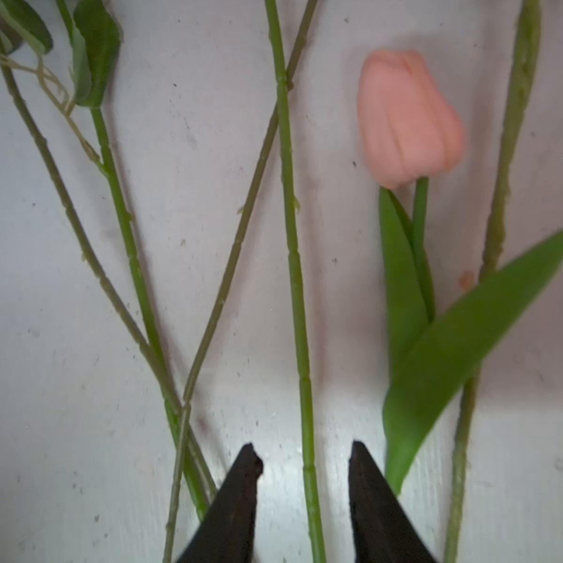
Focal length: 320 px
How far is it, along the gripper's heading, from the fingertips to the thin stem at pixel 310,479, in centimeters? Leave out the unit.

3.0

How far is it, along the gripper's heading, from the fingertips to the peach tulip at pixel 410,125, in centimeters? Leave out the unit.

6.0

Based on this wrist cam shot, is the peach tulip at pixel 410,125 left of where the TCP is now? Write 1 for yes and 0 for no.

0

